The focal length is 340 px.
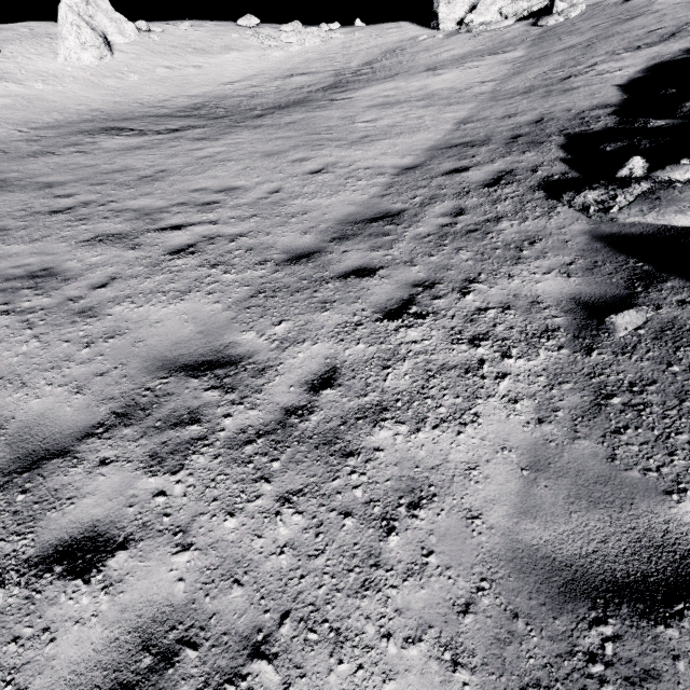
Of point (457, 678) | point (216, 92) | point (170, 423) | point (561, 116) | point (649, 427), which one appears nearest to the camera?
point (457, 678)

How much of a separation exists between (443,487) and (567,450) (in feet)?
3.49

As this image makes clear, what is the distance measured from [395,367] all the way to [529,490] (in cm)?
158

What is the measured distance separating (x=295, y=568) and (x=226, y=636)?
0.53 meters

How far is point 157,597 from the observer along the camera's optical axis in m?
2.31

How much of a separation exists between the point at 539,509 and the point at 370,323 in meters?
2.41

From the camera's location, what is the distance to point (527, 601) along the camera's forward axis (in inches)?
85.9

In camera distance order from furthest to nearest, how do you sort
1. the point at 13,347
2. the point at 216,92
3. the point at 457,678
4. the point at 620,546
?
the point at 216,92 → the point at 13,347 → the point at 620,546 → the point at 457,678

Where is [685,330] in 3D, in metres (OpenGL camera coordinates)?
(3.27, 0.14, -3.32)

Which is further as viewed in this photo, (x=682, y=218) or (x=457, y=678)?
(x=682, y=218)

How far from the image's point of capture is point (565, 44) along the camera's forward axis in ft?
43.3

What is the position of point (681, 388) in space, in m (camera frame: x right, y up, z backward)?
(2.85, -0.37, -2.92)

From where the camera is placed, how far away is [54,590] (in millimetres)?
2371

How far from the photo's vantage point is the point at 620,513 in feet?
7.85

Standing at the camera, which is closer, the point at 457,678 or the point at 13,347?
the point at 457,678

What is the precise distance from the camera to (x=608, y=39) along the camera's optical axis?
12.2m

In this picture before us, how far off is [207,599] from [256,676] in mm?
539

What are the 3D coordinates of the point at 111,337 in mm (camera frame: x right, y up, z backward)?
(-2947, 88, -4355)

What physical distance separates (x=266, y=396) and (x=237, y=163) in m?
8.29

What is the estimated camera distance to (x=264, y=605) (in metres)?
2.25

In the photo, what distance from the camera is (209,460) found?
303cm

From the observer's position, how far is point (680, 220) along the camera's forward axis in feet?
14.5
